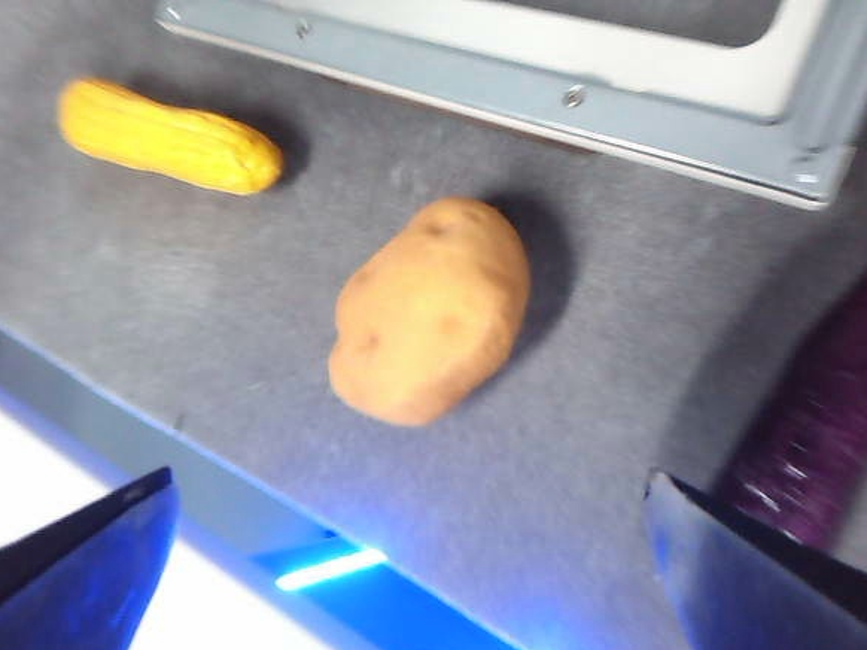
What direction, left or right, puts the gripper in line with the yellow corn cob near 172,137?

Left, I think.

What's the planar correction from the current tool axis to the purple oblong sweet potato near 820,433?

Go 0.121 m right and 0.022 m down.

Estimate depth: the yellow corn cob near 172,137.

The depth is 0.315 m.

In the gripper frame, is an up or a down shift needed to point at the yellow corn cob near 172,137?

Move up.

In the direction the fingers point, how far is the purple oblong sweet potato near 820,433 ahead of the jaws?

Still 0.064 m.

